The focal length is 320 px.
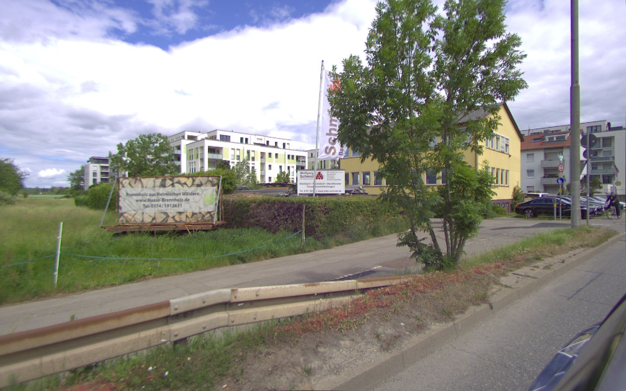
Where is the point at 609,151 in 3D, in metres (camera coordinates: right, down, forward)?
(69.64, -8.97, 74.97)

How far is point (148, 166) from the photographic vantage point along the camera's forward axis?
47843 millimetres

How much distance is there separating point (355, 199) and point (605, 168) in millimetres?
88671

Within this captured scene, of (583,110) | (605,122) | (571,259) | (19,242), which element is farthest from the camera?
(605,122)

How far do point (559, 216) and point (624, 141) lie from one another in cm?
7374

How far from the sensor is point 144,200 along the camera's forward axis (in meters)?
14.9

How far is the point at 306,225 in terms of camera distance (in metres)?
13.3

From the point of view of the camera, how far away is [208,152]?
67325 millimetres

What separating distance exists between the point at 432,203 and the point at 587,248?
6.58 m

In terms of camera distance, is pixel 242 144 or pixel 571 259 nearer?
pixel 571 259

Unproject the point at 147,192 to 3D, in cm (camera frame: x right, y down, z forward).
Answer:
(-744, 4, 1491)

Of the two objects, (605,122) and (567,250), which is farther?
(605,122)

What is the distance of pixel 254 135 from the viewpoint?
78.0 meters

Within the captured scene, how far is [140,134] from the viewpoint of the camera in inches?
1991

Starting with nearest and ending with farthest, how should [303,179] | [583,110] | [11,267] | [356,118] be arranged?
[356,118], [11,267], [583,110], [303,179]

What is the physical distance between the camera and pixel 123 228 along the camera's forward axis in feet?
45.3

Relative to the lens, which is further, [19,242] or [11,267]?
[19,242]

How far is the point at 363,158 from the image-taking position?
19.0ft

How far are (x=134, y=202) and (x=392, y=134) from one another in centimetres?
1349

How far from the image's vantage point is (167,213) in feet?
48.7

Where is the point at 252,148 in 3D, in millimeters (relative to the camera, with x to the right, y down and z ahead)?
(-12997, -9617, 74339)

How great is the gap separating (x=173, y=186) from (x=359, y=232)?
875 cm

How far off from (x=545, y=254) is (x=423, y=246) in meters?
5.14
